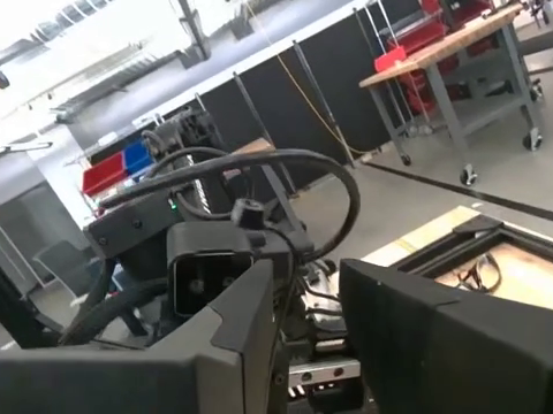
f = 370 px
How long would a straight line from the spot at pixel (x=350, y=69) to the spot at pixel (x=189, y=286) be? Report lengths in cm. 469 centimetres
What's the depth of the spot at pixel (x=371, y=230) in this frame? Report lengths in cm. 297 centimetres
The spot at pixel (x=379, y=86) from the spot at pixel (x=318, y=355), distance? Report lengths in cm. 447 centimetres
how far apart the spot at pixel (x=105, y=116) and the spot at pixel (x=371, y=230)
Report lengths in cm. 369 centimetres
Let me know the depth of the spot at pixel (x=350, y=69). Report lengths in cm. 449 centimetres
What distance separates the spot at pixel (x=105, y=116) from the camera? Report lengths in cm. 474 centimetres
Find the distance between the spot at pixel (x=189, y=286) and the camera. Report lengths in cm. 21 centimetres
